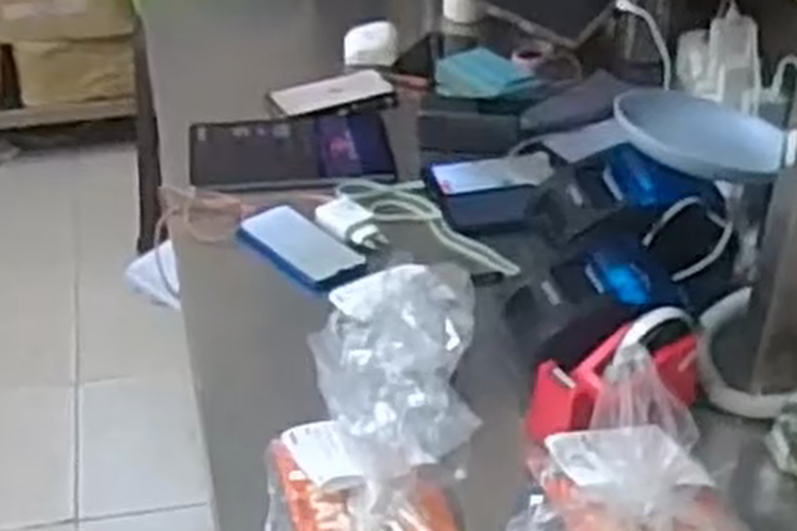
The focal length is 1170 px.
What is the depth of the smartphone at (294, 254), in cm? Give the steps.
Edge pixels: (252, 215), (350, 281)
Real size parallel to the image plane ~ 12.9 cm
Size in pixels = sqrt((350 - 252)**2 + (281 - 215)**2) = 118 px
Depth = focal length * real size / size in pixels = 1170 * 12.9 / 118 = 127.9 cm
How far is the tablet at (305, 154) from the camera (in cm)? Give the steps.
Edge pixels: (188, 162), (391, 145)
Real size parallel to the image plane ~ 25.1 cm
Size in pixels = sqrt((391 - 188)**2 + (162 - 145)**2) = 204 px
Depth = focal length * real size / size in pixels = 1170 * 25.1 / 204 = 144.0 cm
